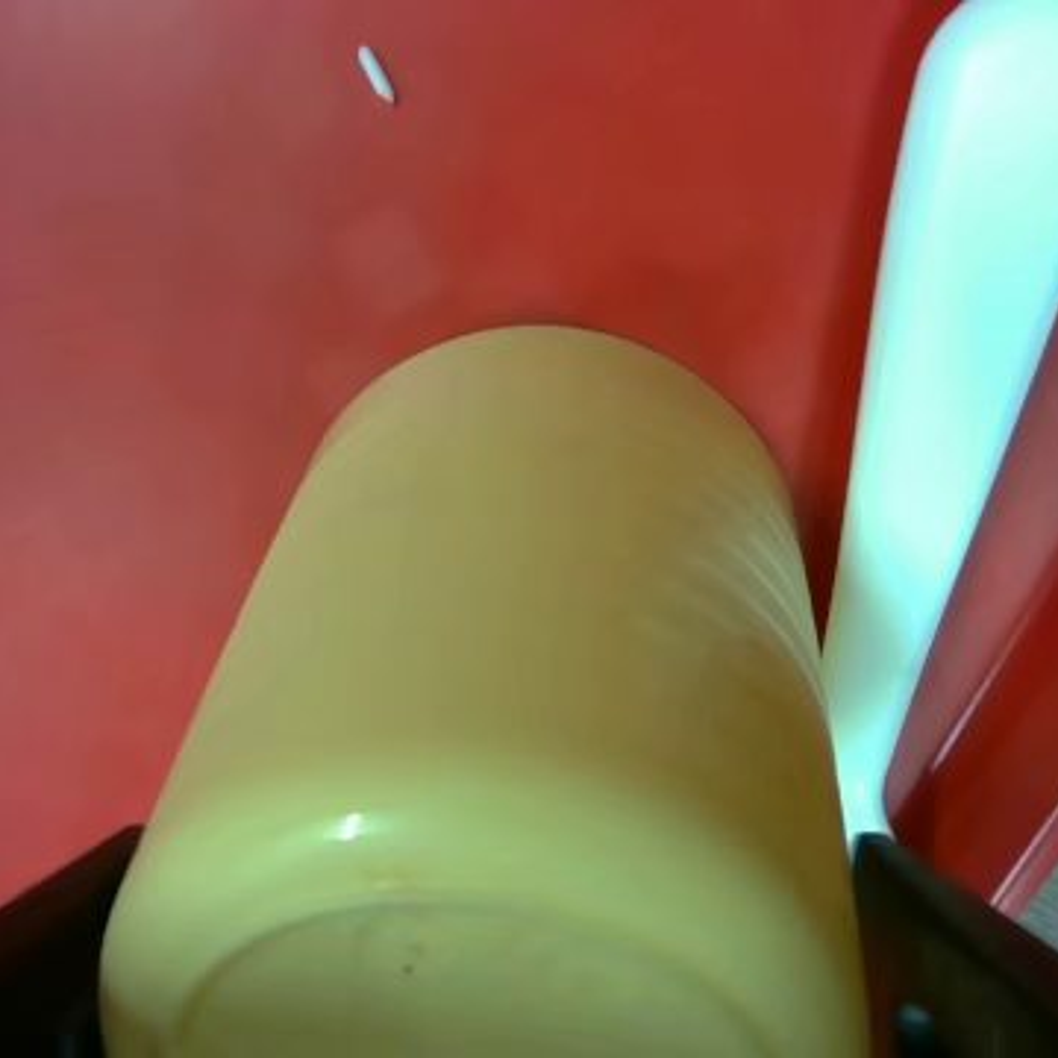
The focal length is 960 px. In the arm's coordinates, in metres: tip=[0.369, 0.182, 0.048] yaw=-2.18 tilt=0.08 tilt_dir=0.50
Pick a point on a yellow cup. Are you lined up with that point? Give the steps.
Yellow cup: pixel (495, 847)
Spot straight below the gripper: (531, 614)
Offset right in the picture ≈ 0.001 m
Offset up in the picture ≈ 0.024 m (measured in the arm's xy plane; from this camera angle, the point appears below the landing spot)
Picture right, in the arm's axes = (cos(yaw), sin(yaw)) = (cos(-2.18), sin(-2.18)) = (-0.572, -0.820)
Picture up, in the arm's axes = (-sin(yaw), cos(yaw)) = (0.820, -0.572)
Move = offset right * picture right + offset up * picture up = 0.001 * (-0.572, -0.820) + 0.024 * (0.820, -0.572) = (0.019, -0.015) m
Target = tip + move = (0.369, 0.182) + (0.019, -0.015) = (0.388, 0.167) m
Length of the move = sqrt(0.019^2 + (-0.015)^2) = 0.024 m
Lined up (within 0.02 m)? 0.024 >= 0.02, so no
